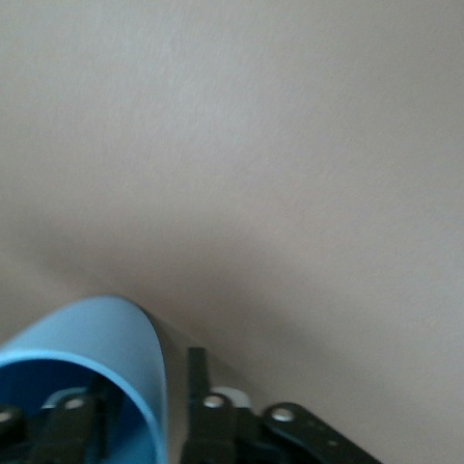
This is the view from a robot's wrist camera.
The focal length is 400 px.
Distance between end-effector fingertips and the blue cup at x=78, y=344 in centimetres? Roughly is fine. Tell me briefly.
roughly 4 cm
